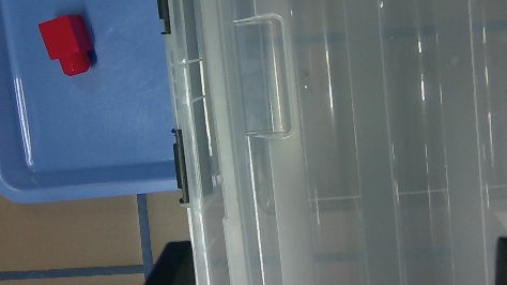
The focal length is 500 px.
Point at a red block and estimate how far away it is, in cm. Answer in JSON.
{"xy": [63, 32], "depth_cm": 47.8}
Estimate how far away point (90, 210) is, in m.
0.524
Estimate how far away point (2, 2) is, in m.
0.503
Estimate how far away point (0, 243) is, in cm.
53.1
